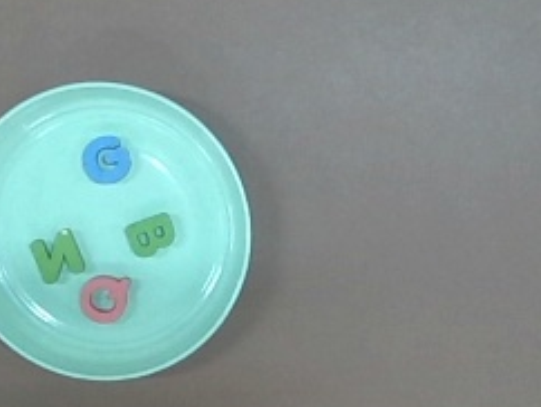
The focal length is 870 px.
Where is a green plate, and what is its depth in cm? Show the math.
Location: (103, 209)
Edges: (101, 83), (101, 379)
Span in pixels = 379 - 83 = 296 px
Physical span ≈ 19.7 cm
Depth = focal length · physical span / span in pixels = 870 · 19.7 / 296 = 57.9 cm
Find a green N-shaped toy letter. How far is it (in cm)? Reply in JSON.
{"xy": [63, 256], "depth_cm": 59.3}
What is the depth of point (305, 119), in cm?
58.7
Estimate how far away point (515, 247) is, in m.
0.598
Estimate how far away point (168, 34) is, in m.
0.579
